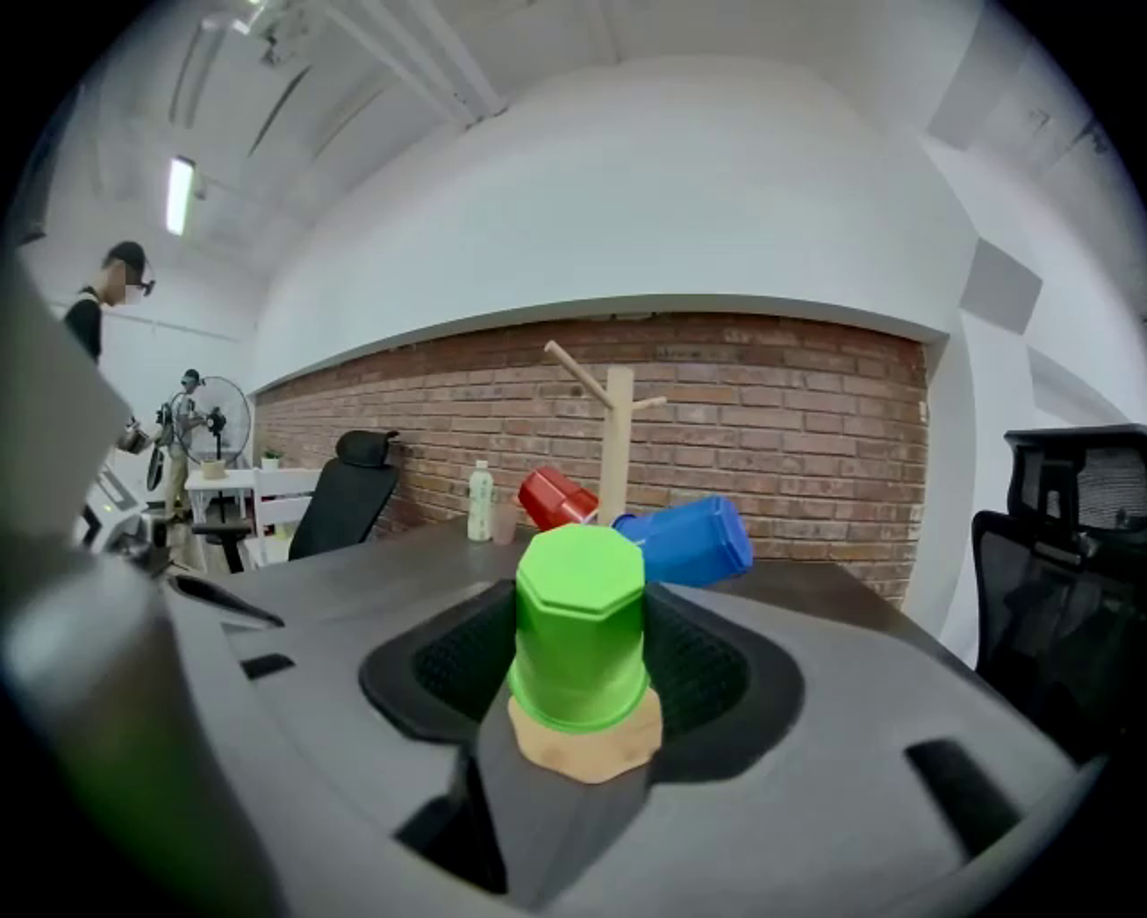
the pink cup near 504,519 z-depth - 72 centimetres.
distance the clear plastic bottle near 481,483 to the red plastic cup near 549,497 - 52 centimetres.
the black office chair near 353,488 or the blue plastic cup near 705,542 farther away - The black office chair.
